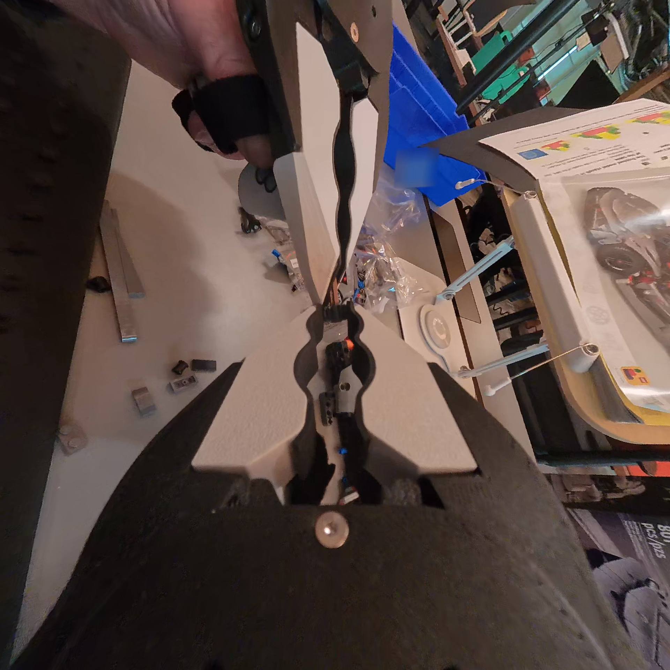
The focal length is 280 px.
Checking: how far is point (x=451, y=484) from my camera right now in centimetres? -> around 6.0 cm
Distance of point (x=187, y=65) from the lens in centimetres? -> around 13.1 cm
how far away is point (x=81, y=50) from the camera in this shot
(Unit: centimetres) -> around 20.4 cm
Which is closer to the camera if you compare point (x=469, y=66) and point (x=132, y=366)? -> point (x=132, y=366)
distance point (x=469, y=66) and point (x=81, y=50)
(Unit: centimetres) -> around 291.0 cm
